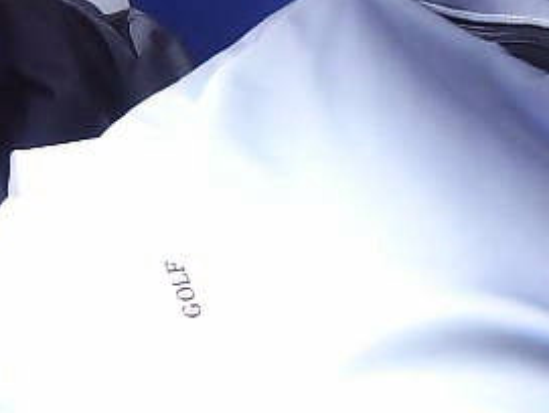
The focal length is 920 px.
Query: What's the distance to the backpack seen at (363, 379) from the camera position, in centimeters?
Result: 26.1
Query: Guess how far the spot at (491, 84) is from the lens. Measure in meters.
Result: 0.286
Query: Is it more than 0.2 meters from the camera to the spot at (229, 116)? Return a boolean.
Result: True
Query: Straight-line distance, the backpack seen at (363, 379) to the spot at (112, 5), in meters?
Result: 0.606
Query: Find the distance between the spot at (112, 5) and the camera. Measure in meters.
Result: 0.808
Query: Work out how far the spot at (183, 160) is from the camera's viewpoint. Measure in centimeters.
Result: 38.3
